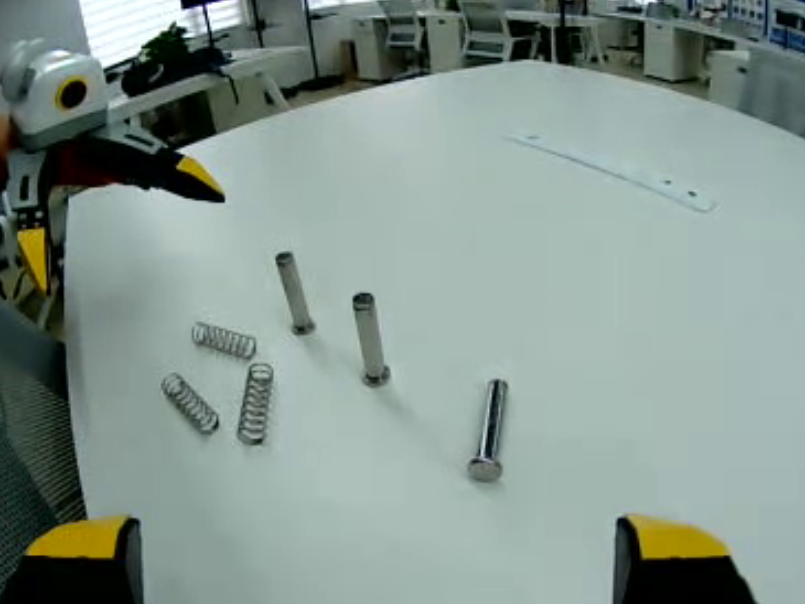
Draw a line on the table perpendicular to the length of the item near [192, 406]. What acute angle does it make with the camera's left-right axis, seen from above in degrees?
49 degrees
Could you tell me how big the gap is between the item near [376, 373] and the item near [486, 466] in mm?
57 mm
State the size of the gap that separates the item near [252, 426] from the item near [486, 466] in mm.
113 mm
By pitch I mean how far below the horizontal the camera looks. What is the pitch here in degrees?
37 degrees
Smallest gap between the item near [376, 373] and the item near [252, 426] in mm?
56 mm
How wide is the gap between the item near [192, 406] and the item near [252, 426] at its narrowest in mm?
13 mm
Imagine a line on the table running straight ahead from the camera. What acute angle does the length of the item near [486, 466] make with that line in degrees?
14 degrees
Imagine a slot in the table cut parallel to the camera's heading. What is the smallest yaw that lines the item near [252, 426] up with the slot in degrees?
1 degree
